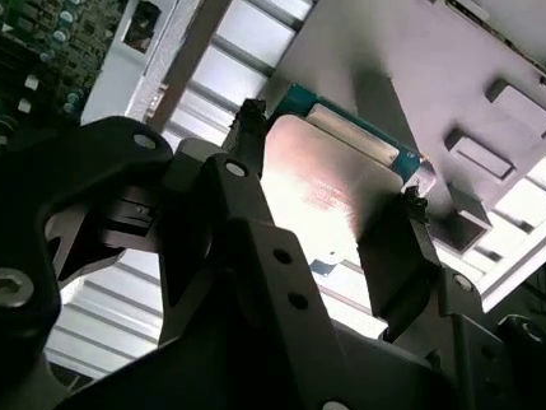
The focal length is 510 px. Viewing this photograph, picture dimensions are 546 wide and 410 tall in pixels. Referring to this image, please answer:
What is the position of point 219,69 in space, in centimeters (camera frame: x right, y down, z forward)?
(-4.0, -10.2, 38.1)

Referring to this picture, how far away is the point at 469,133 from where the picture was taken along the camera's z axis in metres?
0.390

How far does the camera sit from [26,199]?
7.9cm

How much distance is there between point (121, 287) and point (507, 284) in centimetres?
37.8

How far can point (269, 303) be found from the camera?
0.075 meters

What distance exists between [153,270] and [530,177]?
351 mm

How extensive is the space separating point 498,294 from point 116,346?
0.403m

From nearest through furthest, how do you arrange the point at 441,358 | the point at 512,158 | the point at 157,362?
the point at 157,362 → the point at 441,358 → the point at 512,158

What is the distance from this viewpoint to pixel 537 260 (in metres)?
0.463

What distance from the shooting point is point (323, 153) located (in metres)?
0.138

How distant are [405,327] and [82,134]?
84mm

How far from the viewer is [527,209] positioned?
0.434 m

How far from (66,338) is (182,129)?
0.288m

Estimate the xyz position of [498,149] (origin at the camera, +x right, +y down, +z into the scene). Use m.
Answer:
(0.179, -0.044, 0.396)

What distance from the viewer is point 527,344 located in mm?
104

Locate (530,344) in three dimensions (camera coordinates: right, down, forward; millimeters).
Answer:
(54, 29, 104)

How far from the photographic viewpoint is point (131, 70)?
0.208 meters

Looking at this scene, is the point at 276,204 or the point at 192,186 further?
the point at 276,204

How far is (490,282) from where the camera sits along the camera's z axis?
1.572ft

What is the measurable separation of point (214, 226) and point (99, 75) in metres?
0.142

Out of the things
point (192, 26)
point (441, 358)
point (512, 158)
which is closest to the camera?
point (441, 358)

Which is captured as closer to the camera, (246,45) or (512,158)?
(246,45)

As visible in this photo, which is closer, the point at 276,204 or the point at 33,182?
the point at 33,182
